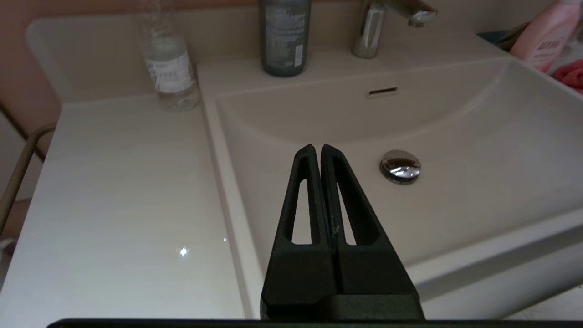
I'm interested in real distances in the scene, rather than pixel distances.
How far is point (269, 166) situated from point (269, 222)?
0.118 m

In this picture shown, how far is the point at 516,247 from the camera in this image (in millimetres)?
279

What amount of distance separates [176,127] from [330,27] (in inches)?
13.20

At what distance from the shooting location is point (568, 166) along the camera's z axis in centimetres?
45.9

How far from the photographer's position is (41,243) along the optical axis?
0.326 m

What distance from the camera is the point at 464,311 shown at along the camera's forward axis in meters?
0.290

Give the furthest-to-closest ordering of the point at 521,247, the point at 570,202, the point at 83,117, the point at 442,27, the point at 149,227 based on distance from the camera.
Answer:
the point at 442,27, the point at 83,117, the point at 570,202, the point at 149,227, the point at 521,247

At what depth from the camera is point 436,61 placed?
54.4 centimetres

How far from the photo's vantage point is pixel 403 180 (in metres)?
0.493

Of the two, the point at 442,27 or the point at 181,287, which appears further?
the point at 442,27

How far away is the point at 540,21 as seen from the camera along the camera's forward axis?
20.85 inches

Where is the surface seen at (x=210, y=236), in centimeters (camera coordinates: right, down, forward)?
(-9.6, 8.0, 34.7)

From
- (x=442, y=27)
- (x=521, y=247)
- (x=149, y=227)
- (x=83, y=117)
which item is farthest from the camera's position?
(x=442, y=27)

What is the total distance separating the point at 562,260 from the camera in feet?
1.103

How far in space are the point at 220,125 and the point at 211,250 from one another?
0.161 meters

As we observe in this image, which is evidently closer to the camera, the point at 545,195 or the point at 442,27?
the point at 545,195

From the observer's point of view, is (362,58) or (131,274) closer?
(131,274)

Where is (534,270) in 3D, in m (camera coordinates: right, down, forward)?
(0.272, 0.115, 0.325)

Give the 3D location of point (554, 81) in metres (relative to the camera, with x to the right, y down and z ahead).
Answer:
(0.455, -0.151, 0.502)

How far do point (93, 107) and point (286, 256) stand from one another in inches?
21.72

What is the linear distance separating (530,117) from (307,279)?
62.3cm

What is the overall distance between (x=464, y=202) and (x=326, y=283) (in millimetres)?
464

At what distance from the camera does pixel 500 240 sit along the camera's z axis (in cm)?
28.3
